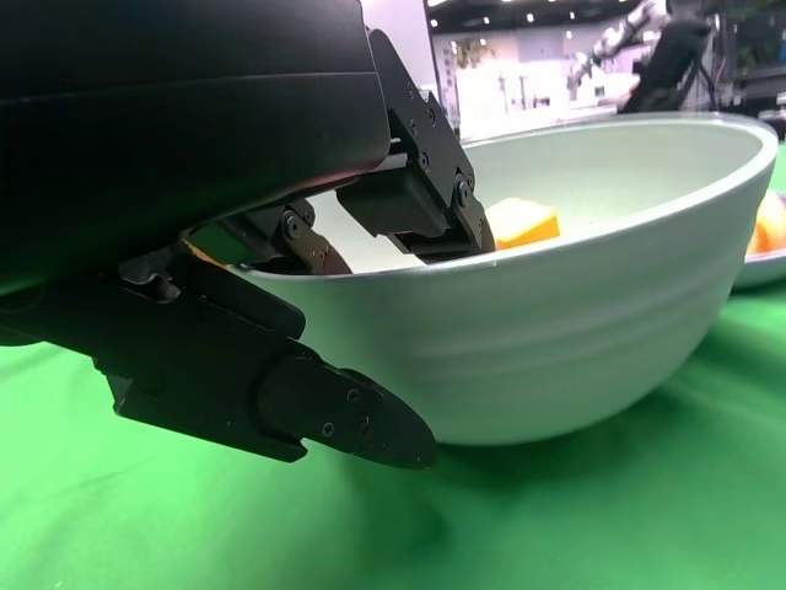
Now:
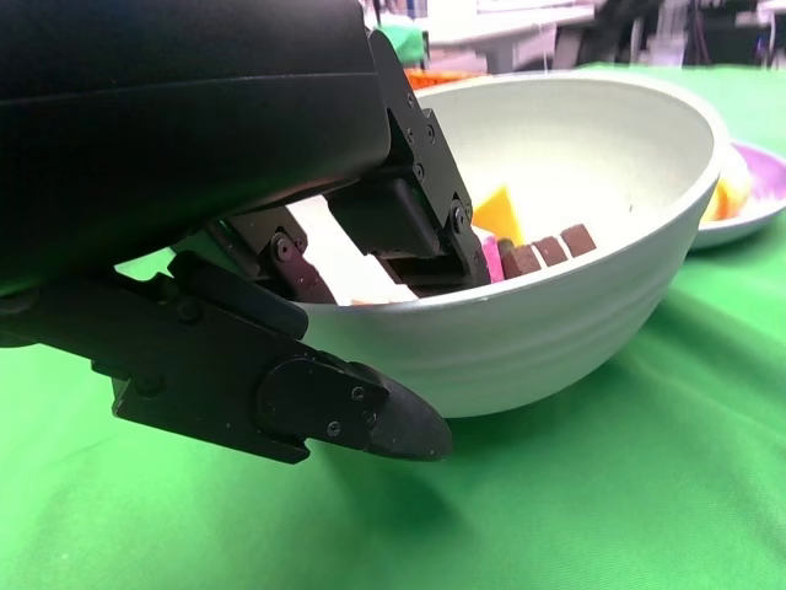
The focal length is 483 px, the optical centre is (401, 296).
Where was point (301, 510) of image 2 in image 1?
[312, 541]
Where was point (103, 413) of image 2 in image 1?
[122, 448]
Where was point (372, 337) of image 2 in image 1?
[388, 328]
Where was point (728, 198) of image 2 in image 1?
[770, 235]
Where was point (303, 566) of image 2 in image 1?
out of view
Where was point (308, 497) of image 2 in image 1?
[322, 527]
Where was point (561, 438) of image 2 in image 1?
[605, 467]
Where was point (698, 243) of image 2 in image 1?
[743, 279]
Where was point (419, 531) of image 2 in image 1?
[442, 563]
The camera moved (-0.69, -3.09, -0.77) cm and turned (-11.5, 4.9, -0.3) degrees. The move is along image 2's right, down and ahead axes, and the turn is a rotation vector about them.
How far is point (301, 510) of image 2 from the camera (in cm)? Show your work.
In image 1: (312, 541)
Lens distortion: small
Corrected for the turn = (312, 541) rotated by (11.5, -4.9, 0.3) degrees = (276, 432)
Disparity in y = 432 - 510 = -78 px
Pixels from centre = 432 - 296 = 136 px
Depth = (focal length · move down - pixels from centre · move ahead) / disparity = (483 · (-3.09) - 136 · (-0.77)) / (-78) = (-1492.47 - (-104.72)) / (-78) = -1387.75 / (-78) = 17.8 cm
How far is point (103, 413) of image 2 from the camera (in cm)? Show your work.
In image 1: (122, 448)
Lens distortion: small
Corrected for the turn = (122, 448) rotated by (11.5, -4.9, 0.3) degrees = (77, 350)
Disparity in y = 350 - 413 = -63 px
Pixels from centre = 350 - 296 = 54 px
Depth = (focal length · move down - pixels from centre · move ahead) / disparity = (483 · (-3.09) - 54 · (-0.77)) / (-63) = (-1492.47 - (-41.58)) / (-63) = -1450.89 / (-63) = 23.0 cm
